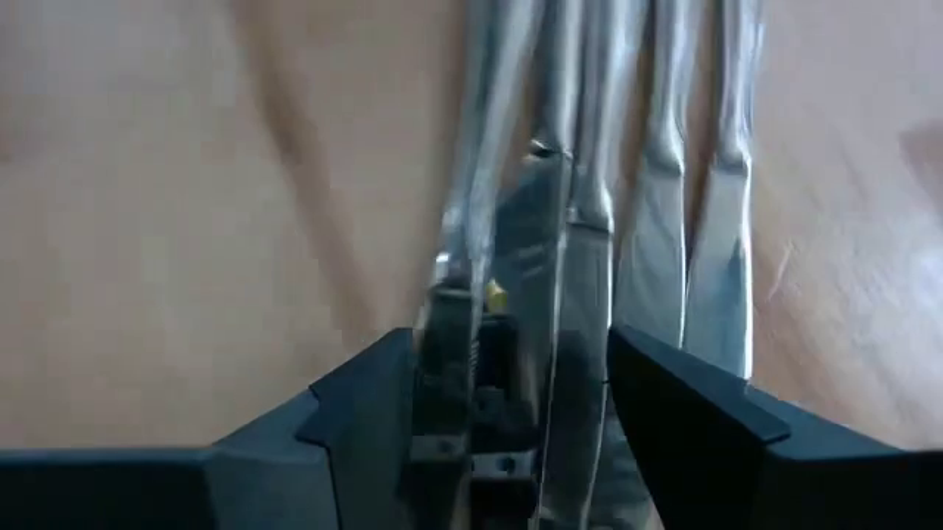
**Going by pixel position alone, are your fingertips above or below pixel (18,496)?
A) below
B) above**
B

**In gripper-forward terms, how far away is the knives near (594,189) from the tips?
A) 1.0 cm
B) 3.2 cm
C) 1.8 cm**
B

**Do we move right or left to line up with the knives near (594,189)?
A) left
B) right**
B

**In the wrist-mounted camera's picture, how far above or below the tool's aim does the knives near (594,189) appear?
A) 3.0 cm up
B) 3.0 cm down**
A

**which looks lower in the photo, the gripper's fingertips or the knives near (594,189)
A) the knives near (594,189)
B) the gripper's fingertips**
B

